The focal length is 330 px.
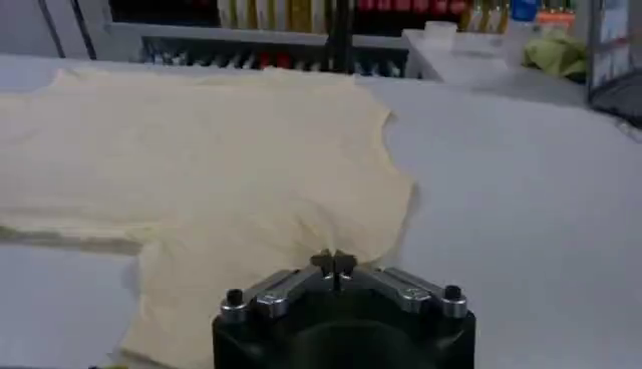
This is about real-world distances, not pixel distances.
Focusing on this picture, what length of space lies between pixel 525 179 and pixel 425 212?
0.495 feet

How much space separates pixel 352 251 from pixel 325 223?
1.58 inches

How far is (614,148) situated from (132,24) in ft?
5.053

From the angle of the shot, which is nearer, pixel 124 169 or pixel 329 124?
pixel 124 169

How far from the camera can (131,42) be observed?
1.531m

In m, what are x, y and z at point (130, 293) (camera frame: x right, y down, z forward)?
(-0.139, 0.073, 0.235)

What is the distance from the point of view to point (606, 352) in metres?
0.216

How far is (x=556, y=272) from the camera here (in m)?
0.270

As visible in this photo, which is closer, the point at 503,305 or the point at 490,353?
the point at 490,353

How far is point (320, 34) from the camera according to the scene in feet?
4.321

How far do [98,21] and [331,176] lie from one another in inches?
56.08

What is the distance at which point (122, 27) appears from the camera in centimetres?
129.5

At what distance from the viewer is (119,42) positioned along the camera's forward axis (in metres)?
1.427

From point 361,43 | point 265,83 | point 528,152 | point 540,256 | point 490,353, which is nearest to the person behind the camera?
point 490,353

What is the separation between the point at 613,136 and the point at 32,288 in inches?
28.17

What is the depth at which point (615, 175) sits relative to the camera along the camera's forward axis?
0.403 m

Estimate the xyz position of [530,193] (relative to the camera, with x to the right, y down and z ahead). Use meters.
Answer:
(0.227, 0.002, 0.364)

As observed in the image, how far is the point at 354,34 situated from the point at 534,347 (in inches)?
50.31

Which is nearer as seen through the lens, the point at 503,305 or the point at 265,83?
the point at 503,305

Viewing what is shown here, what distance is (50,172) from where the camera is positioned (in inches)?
13.75

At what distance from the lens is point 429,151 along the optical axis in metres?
0.429

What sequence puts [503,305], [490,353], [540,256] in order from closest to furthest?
1. [490,353]
2. [503,305]
3. [540,256]

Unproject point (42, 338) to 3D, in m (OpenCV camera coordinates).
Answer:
(-0.176, 0.092, 0.206)
